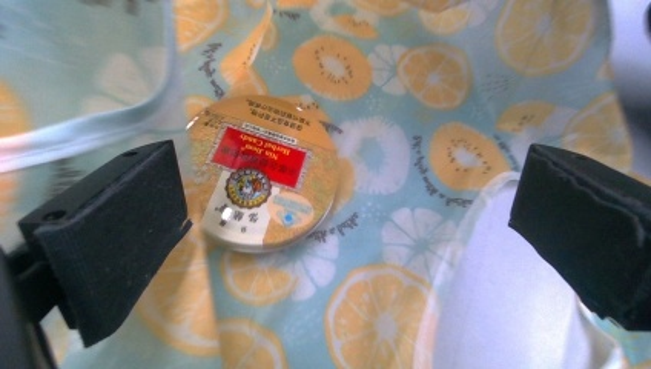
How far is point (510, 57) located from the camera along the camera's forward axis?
193mm

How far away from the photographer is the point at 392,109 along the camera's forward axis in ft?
0.638

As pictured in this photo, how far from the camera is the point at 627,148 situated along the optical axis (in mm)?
187

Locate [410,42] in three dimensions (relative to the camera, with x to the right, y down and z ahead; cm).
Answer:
(5.8, -9.3, 21.9)

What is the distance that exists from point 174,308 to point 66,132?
9.3 cm

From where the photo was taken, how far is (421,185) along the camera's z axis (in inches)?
7.03

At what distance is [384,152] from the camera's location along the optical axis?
181 millimetres

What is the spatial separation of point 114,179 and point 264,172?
7.7cm

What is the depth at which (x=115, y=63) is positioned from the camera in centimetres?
16.8

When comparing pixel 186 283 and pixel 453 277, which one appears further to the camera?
pixel 453 277

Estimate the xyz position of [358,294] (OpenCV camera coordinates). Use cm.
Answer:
(1.6, 5.0, 14.9)

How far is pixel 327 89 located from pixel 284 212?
8.9 centimetres

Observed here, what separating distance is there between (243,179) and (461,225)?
4.45 inches

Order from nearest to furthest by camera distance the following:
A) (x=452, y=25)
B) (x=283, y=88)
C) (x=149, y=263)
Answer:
(x=149, y=263)
(x=283, y=88)
(x=452, y=25)

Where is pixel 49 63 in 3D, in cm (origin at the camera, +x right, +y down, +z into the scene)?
(-13.3, -5.8, 16.1)

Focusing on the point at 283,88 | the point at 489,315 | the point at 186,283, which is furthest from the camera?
the point at 283,88

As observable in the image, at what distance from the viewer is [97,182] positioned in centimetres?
6.3

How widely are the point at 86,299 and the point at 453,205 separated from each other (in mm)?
163

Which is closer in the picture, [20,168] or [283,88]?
[20,168]

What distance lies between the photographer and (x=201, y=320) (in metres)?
0.131

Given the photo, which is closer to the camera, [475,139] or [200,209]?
[200,209]

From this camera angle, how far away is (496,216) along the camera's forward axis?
181 mm

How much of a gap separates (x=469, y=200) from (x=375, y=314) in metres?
0.081
